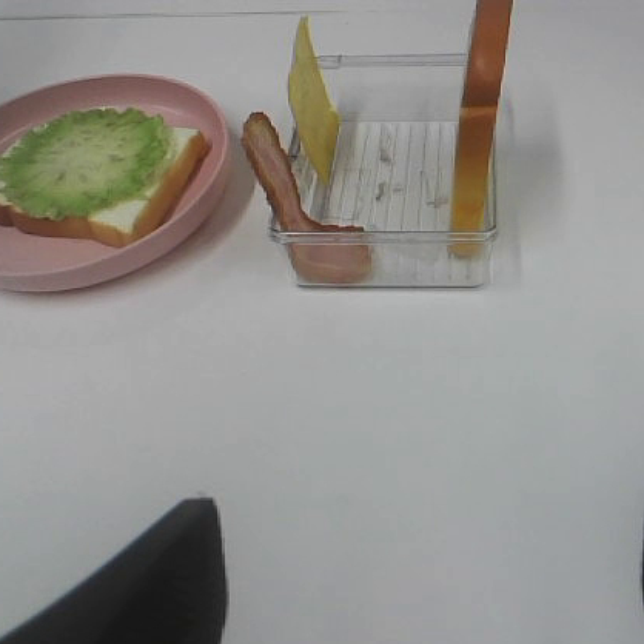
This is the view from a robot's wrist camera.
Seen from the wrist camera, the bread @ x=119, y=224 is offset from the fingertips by 18 cm to the left.
